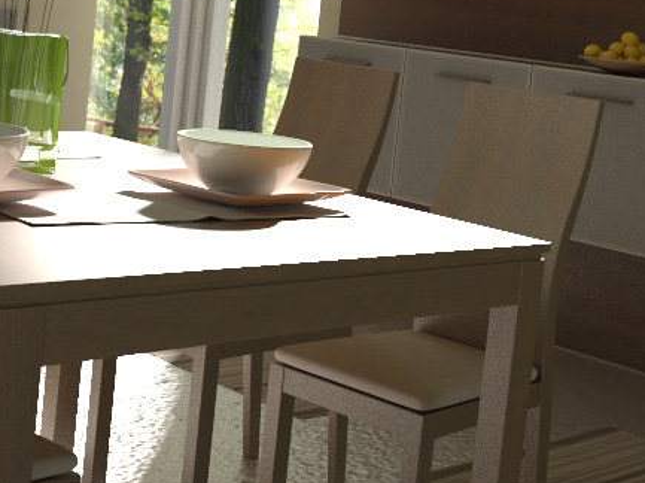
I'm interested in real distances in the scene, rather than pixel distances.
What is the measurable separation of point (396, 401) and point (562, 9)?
108 inches

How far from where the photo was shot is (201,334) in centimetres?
176

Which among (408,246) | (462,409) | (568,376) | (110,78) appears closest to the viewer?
(408,246)

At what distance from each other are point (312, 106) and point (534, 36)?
75.0 inches

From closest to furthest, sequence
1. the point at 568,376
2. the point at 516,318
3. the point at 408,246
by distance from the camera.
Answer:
the point at 408,246 → the point at 516,318 → the point at 568,376

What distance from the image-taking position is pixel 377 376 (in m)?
2.49

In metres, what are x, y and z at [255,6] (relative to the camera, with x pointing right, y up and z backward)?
(-0.32, 1.13, -6.36)

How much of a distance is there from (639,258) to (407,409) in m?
2.38

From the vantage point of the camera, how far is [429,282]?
2035 millimetres

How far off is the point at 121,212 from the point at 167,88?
462cm

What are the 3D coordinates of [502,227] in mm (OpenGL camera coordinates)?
(375, 28, -2744)

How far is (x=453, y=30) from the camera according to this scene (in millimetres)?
5204

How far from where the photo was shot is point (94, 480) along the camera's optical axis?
315cm

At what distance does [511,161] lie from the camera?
2.78m

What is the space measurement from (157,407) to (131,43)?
304cm

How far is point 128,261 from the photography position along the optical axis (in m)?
1.74

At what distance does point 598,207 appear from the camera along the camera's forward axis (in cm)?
431

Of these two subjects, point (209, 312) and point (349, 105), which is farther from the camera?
point (349, 105)

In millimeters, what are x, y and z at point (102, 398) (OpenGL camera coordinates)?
(-491, -350, -3118)

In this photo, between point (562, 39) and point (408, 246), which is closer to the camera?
point (408, 246)

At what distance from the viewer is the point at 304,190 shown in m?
2.39

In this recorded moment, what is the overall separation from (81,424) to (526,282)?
1.75 meters

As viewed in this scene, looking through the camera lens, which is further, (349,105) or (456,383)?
(349,105)
